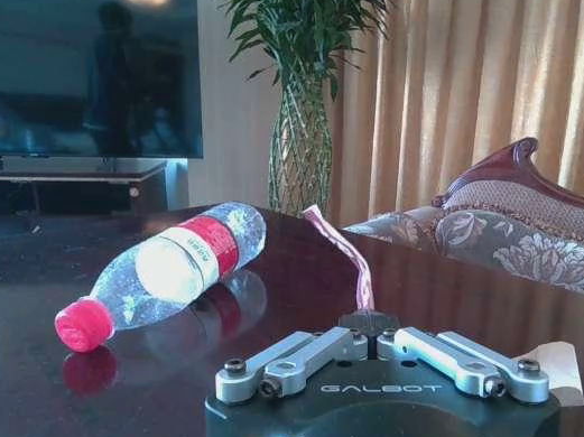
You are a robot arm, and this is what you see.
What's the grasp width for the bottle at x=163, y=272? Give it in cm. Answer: 6.1 centimetres
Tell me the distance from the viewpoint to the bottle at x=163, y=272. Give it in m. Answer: 0.329 metres
